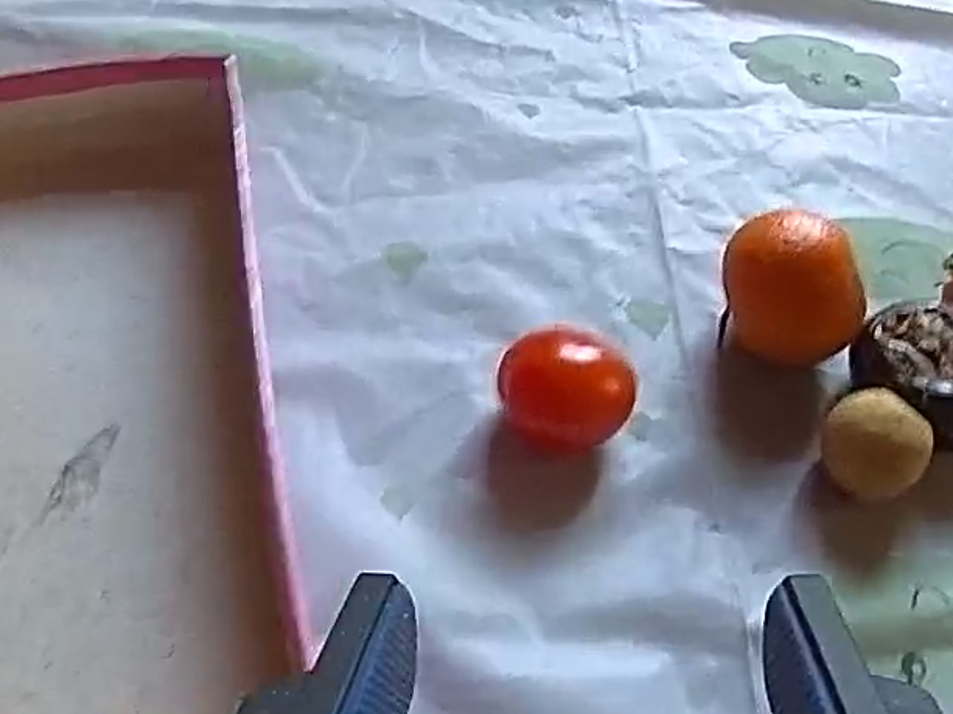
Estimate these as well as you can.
Which way the tomato at (560,383) moves to reach the dark wrinkled fruit at (932,355), left or right in the image: right.
In this photo, the way the tomato at (560,383) must go, left or right, to reach the small tan fruit at (880,447) is right.
